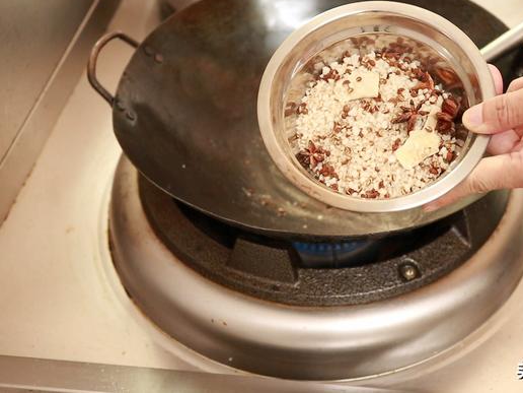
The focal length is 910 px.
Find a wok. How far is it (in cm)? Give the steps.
Position in the image: (222, 85)
Edge pixels: (122, 146), (496, 18)
Size in pixels = √((496 − 122)² + (146 − 18)²) = 395 px
Real size ≈ 38.0 cm
Depth = focal length × real size / size in pixels = 910 × 38.0 / 395 = 87.5 cm
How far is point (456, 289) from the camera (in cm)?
76.9
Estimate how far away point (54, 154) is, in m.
0.911
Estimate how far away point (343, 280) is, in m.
0.763
